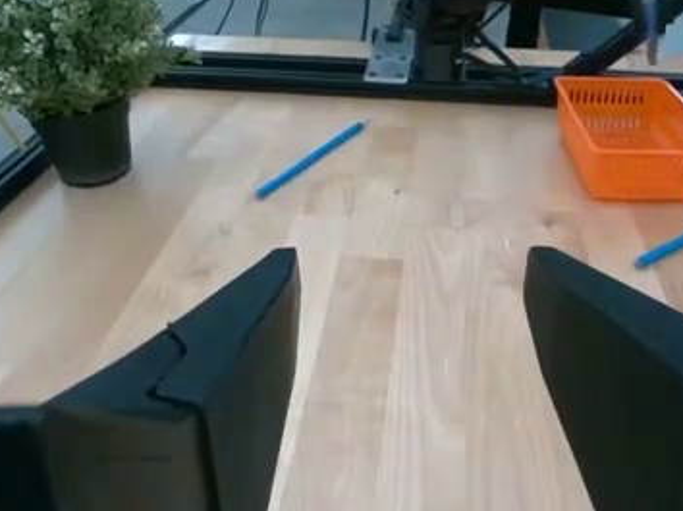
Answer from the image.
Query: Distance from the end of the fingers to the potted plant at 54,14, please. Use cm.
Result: Around 42.3 cm to the potted plant at 54,14.
